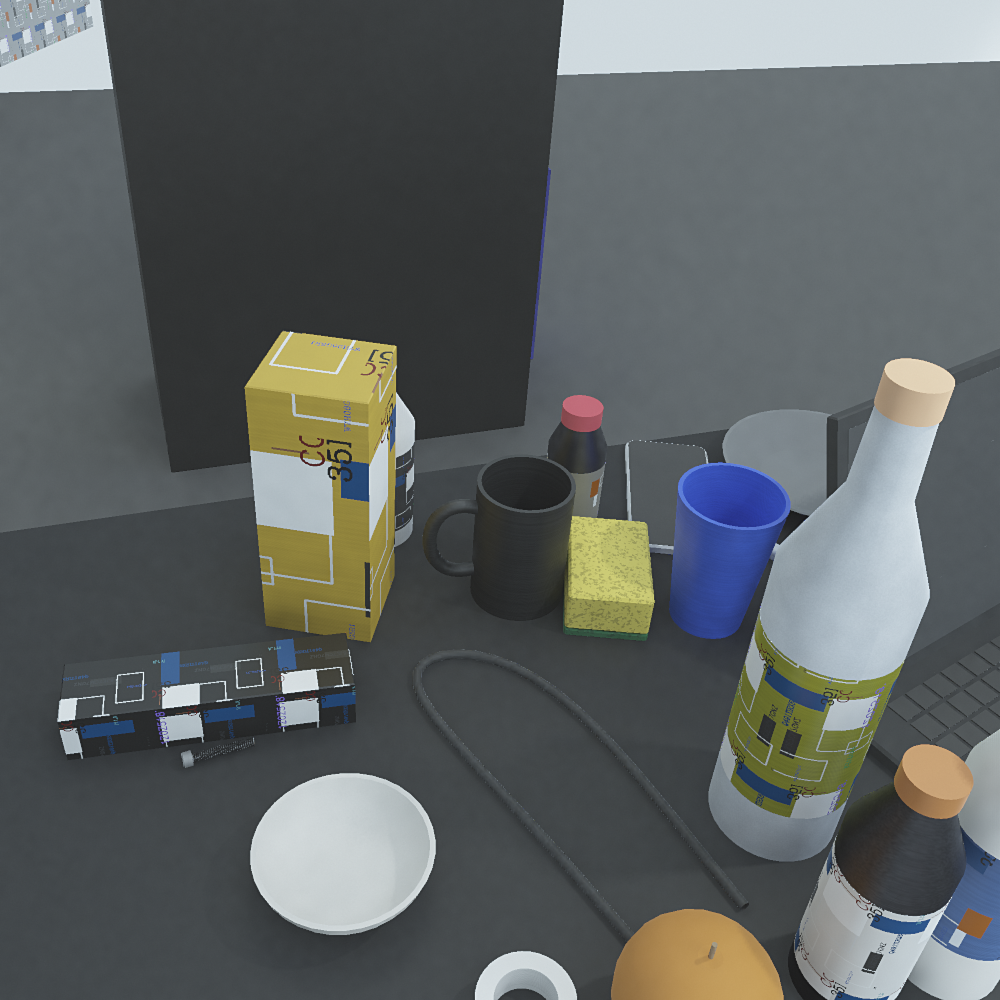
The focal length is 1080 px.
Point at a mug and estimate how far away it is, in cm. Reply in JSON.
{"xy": [513, 538], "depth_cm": 72.5}
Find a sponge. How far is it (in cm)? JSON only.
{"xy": [608, 579], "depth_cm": 75.4}
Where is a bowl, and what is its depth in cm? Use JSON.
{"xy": [342, 853], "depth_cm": 60.5}
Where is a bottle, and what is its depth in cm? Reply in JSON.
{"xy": [884, 882], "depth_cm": 48.3}
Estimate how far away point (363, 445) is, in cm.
64.5
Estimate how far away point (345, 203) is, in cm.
219.0
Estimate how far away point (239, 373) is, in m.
2.34
